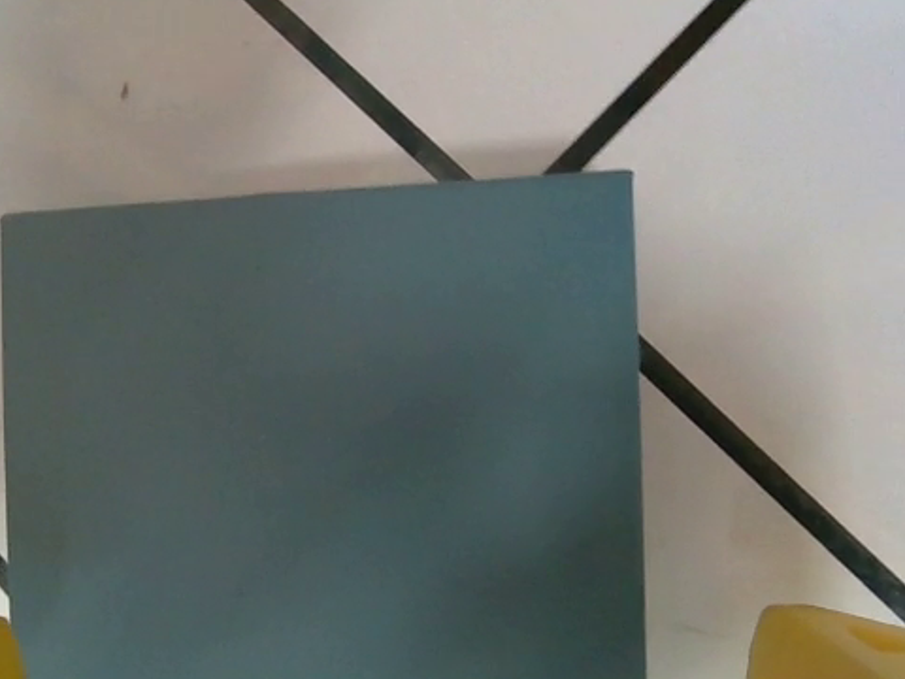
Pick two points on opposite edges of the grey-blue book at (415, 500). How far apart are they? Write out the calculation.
Real size ≈ 7.9 cm
Opposite edges: (8, 511), (639, 495)
Size in the image = √((639 - 8)² + (511 - 495)²) = 631 px
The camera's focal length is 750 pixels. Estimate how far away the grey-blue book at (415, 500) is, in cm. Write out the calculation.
Depth = focal length · real size / size in the image = 750 · 7.9 / 631 = 9.4 cm
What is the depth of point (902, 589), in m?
0.10
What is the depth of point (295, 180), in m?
0.12
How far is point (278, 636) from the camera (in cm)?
9.3
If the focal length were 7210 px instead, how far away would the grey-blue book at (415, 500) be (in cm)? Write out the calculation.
Depth = focal length · real size / size in the image = 7210 · 7.9 / 631 = 90.3 cm
